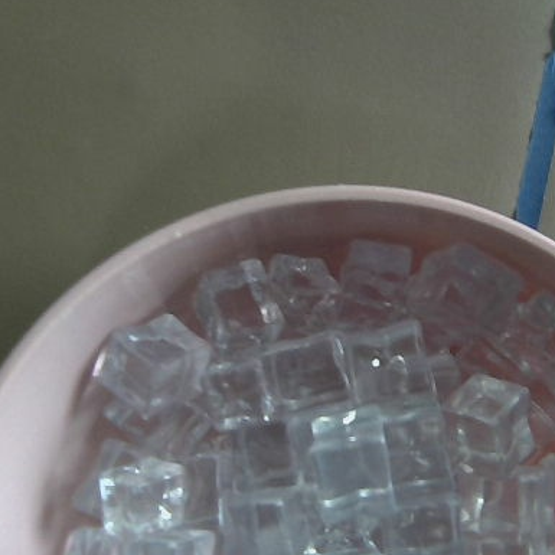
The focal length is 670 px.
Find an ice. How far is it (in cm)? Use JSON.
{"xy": [150, 365], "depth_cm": 19.6}
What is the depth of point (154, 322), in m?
0.207
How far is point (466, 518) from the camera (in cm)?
21.0
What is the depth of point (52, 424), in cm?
19.3
